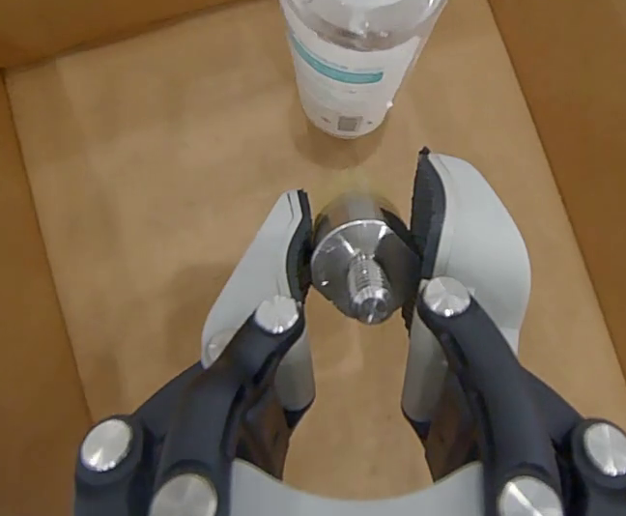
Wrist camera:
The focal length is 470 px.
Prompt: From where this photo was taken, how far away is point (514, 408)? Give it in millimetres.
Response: 70 mm

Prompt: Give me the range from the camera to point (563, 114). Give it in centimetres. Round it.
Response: 16 cm

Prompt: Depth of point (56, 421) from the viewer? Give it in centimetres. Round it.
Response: 17 cm

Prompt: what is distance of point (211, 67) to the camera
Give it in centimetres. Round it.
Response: 19 cm

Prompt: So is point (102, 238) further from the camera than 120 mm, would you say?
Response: Yes

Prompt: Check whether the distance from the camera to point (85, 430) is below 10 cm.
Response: No

